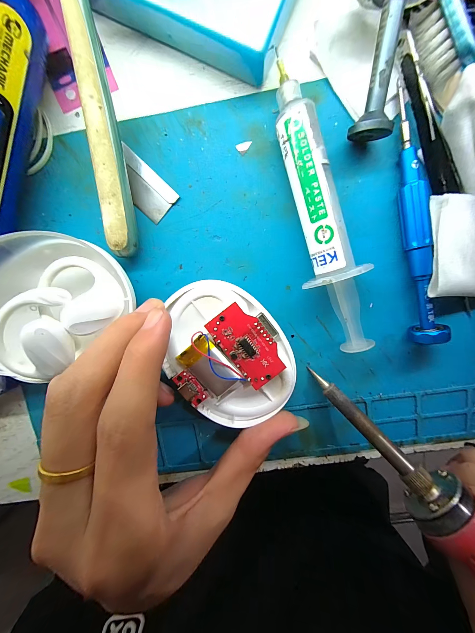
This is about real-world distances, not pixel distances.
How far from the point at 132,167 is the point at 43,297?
78mm

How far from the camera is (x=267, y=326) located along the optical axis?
4.89 inches

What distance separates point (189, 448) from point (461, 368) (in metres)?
0.165

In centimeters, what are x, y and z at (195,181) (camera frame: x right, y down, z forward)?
(-2.2, -7.0, 11.8)

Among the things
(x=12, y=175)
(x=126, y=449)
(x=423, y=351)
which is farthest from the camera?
(x=423, y=351)

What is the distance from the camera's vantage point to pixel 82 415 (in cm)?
8.4

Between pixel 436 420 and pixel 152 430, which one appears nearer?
pixel 152 430

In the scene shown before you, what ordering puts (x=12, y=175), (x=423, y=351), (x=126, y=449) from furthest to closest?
1. (x=423, y=351)
2. (x=12, y=175)
3. (x=126, y=449)

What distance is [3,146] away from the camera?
0.096 m

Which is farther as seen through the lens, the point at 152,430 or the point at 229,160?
the point at 229,160

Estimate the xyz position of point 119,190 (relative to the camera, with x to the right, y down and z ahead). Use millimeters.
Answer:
(-54, -58, 106)

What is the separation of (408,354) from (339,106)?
13.1 cm

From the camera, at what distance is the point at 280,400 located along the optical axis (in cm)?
12.6

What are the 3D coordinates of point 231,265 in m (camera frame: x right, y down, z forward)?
(-0.003, -0.028, 0.125)

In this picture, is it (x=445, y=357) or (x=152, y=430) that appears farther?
(x=445, y=357)

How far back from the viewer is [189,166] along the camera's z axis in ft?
0.385

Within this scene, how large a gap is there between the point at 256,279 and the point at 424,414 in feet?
0.409

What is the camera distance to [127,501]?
0.259ft

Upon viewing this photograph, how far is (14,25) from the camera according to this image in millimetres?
87

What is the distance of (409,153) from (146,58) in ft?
0.436

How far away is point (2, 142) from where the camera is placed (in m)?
0.095

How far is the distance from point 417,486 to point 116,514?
0.408 feet

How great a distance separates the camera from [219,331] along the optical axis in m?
0.114
